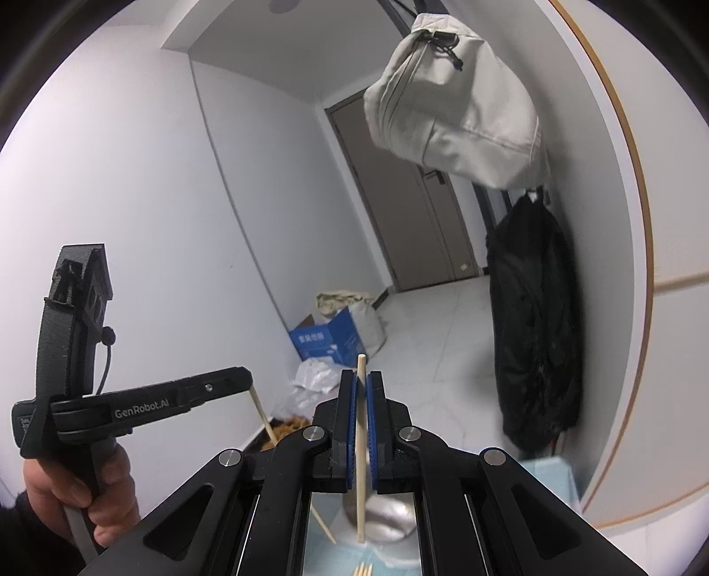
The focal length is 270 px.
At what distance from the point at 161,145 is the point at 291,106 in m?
1.389

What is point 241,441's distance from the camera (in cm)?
109.2

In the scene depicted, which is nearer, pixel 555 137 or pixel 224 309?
pixel 555 137

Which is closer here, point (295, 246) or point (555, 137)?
point (555, 137)

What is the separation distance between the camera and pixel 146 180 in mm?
840

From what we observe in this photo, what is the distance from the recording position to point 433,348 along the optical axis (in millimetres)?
1518

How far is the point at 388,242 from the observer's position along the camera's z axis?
2.576m

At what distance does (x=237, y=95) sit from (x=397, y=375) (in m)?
2.120

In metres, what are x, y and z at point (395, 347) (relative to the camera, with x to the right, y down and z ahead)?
(0.203, 0.258, 1.713)

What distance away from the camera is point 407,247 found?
8.280 ft

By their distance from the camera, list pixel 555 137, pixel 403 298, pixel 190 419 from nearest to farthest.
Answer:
pixel 555 137 → pixel 190 419 → pixel 403 298

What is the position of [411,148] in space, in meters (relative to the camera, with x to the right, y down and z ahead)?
(0.058, -0.189, 0.285)

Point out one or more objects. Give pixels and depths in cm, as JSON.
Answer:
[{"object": "cup", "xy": [390, 519], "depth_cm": 21.8}]

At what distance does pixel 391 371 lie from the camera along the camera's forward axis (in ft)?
4.787

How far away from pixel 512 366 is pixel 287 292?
139.0 centimetres

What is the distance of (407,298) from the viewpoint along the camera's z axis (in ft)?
8.193

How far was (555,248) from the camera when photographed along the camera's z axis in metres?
0.303

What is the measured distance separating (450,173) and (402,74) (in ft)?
0.450
